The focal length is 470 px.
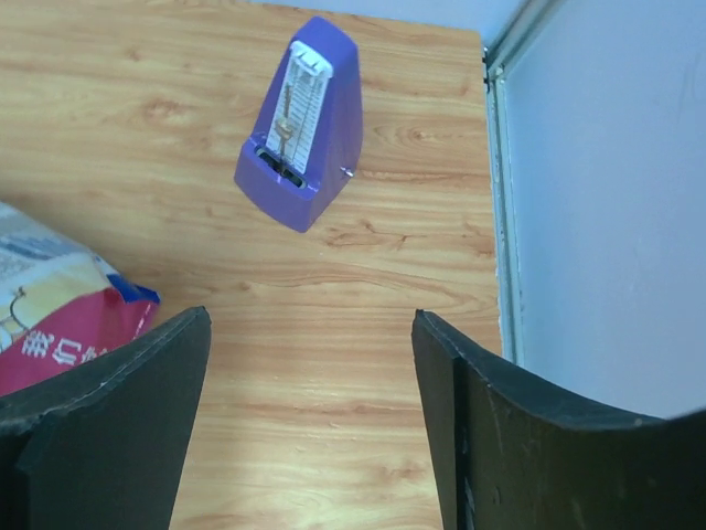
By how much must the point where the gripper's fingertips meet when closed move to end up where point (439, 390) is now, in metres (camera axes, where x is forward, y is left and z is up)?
(-0.023, -0.036, -0.016)

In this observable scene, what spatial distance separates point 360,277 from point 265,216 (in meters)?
0.114

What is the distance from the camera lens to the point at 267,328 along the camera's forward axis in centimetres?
45.0

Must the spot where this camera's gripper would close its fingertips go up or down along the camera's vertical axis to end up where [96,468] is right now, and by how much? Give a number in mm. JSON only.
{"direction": "down", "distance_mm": 18}

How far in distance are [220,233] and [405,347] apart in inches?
8.46

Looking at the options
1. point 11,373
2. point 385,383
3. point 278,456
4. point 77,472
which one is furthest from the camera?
point 385,383

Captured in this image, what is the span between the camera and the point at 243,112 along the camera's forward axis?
0.500m

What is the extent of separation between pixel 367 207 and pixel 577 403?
0.433m

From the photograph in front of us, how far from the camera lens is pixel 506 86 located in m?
0.595

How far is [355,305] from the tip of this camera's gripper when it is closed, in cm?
32.5

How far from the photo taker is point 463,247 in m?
0.511

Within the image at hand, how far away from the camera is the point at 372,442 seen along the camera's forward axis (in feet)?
1.453

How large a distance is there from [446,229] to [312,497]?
0.295 meters

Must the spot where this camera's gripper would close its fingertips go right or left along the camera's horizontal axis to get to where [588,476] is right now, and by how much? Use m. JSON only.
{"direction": "right", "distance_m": 0.041}

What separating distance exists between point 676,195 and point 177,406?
382mm

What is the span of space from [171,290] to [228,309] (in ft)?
0.187

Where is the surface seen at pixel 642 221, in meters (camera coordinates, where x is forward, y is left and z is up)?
(0.387, -0.230, 0.035)

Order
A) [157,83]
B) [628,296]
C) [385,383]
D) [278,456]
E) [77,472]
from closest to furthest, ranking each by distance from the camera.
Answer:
[77,472] < [628,296] < [278,456] < [385,383] < [157,83]

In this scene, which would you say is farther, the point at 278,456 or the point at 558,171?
the point at 558,171

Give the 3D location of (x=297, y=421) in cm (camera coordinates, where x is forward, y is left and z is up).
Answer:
(43.4, 5.2, -14.4)

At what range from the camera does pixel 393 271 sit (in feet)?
1.605

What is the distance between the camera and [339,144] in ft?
1.297

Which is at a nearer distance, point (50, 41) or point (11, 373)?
point (11, 373)

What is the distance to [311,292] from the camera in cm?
46.7

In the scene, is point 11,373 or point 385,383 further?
point 385,383

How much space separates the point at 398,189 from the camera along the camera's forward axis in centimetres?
51.4

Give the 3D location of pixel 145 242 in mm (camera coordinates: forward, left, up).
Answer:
(446, 201, 22)
